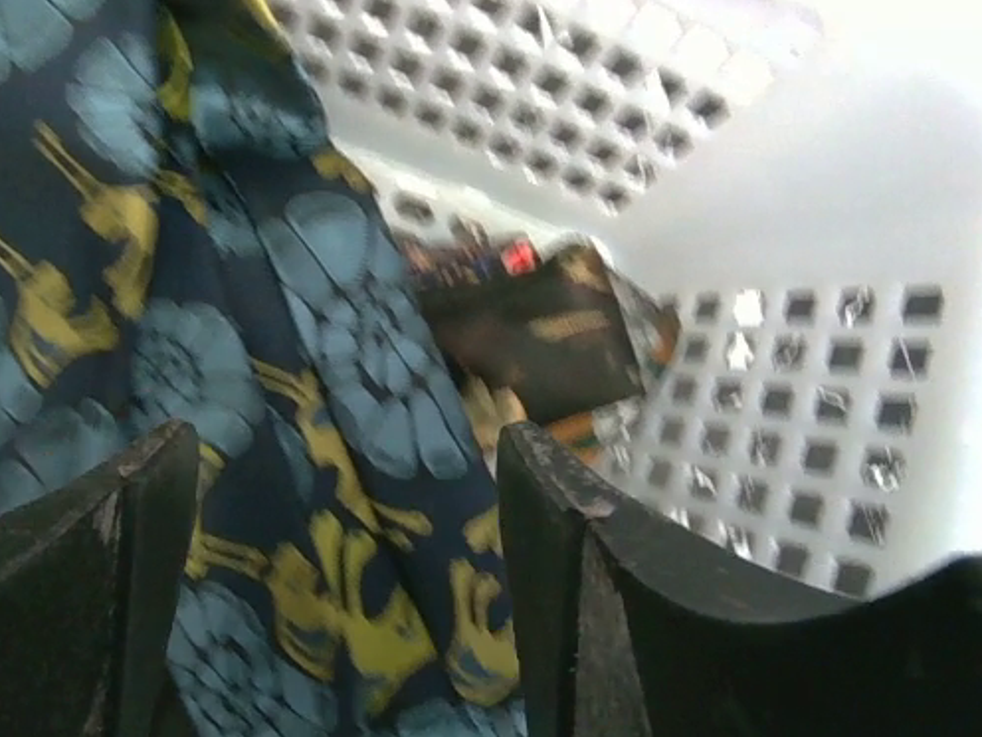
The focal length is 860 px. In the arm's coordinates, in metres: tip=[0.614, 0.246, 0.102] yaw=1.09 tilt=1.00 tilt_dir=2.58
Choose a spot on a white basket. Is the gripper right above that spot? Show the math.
White basket: at (656, 56)
Spot straight below the gripper: (329, 439)
Gap right in the picture ≈ 0.066 m
Gap up in the picture ≈ 0.079 m
Picture right, in the arm's axes = (cos(yaw), sin(yaw)) = (cos(1.09), sin(1.09)) = (0.462, 0.887)
Picture up, in the arm's axes = (-sin(yaw), cos(yaw)) = (-0.887, 0.462)
Move = gap right · picture right + gap up · picture up = 0.066 · (0.462, 0.887) + 0.079 · (-0.887, 0.462) = (-0.040, 0.095) m
Goal = tip + move = (0.614, 0.246) + (-0.040, 0.095) = (0.574, 0.341) m
Distance to move = √((-0.040)² + 0.095²) = 0.103 m
Lined up (within 0.02 m)? 0.103 ≥ 0.02, so no
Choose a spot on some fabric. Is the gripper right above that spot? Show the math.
Fabric: at (131, 264)
Spot straight below the gripper: (329, 439)
Gap right in the picture ≈ -0.039 m
Gap up in the picture ≈ 0.033 m
Picture right, in the arm's axes = (cos(yaw), sin(yaw)) = (cos(1.09), sin(1.09)) = (0.462, 0.887)
Picture up, in the arm's axes = (-sin(yaw), cos(yaw)) = (-0.887, 0.462)
Move = gap right · picture right + gap up · picture up = -0.039 · (0.462, 0.887) + 0.033 · (-0.887, 0.462) = (-0.047, -0.019) m
Goal = tip + move = (0.614, 0.246) + (-0.047, -0.019) = (0.567, 0.227) m
Distance to move = √((-0.047)² + (-0.019)²) = 0.051 m
Lined up (within 0.02 m)? 0.051 ≥ 0.02, so no
